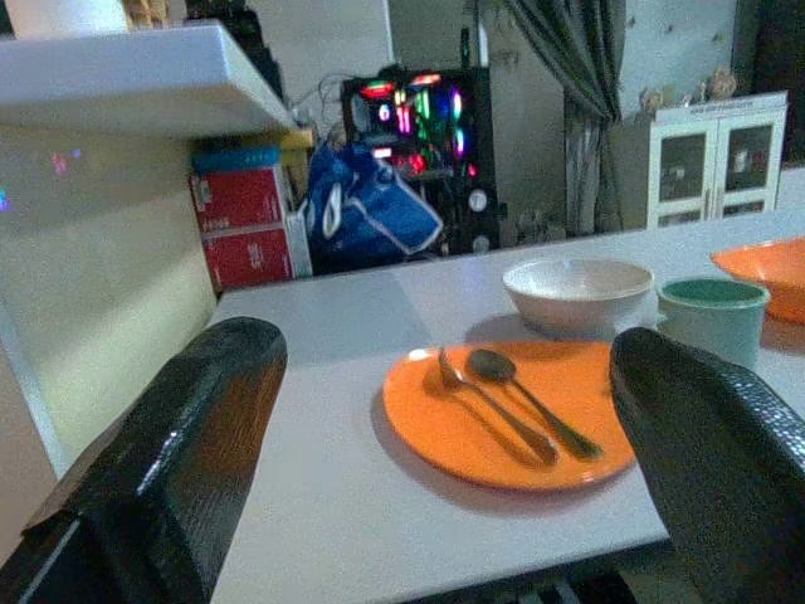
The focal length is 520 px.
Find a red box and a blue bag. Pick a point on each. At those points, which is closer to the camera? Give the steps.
Red box: pixel (230, 200), depth ≈ 86.3 cm
Blue bag: pixel (367, 219), depth ≈ 96.2 cm
Compare the depths: 86.3 < 96.2
Closer to the camera: red box
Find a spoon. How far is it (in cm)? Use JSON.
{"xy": [496, 368], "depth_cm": 47.9}
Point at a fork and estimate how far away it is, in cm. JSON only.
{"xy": [454, 378], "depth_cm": 46.3}
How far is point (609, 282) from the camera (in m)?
0.57
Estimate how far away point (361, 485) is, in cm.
36.6
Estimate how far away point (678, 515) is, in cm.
7.9
